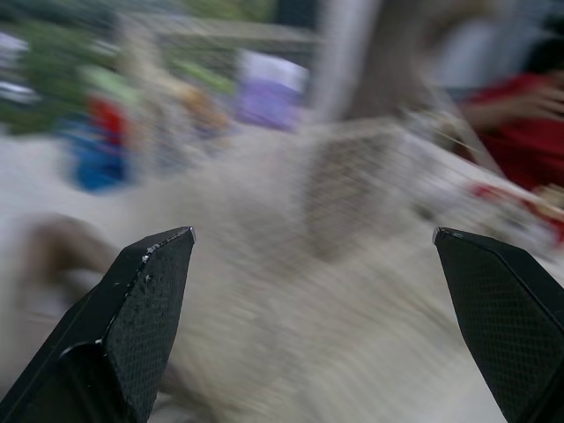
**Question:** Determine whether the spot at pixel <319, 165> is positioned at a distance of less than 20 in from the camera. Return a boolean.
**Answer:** True

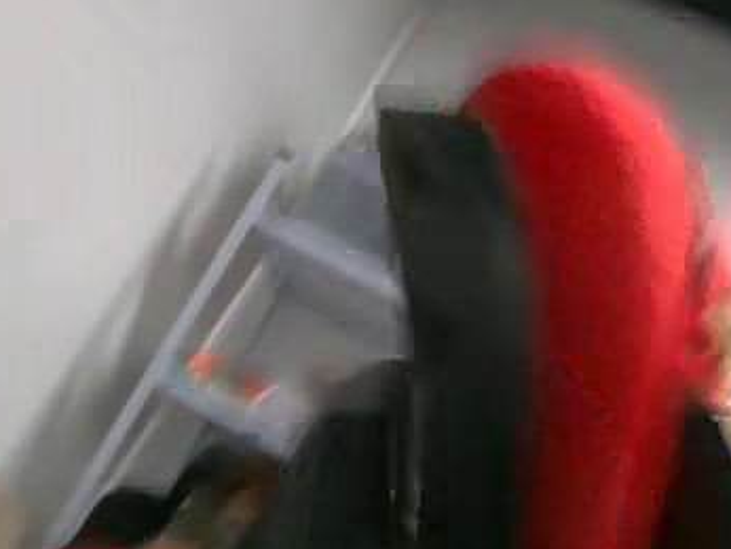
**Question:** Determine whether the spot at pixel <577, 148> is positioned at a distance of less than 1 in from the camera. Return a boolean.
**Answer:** False

